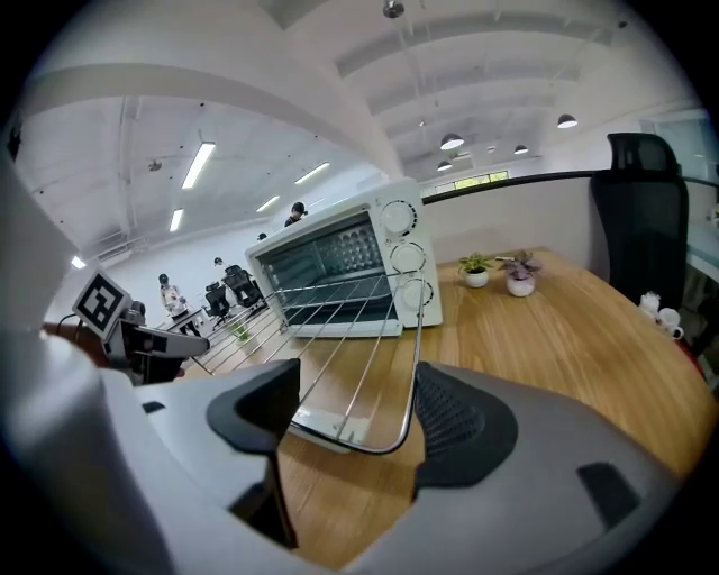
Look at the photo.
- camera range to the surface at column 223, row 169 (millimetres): 2876
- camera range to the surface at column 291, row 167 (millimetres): 4191
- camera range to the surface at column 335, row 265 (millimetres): 607
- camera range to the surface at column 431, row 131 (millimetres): 3396
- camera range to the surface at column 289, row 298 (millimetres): 466
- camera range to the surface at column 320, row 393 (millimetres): 245
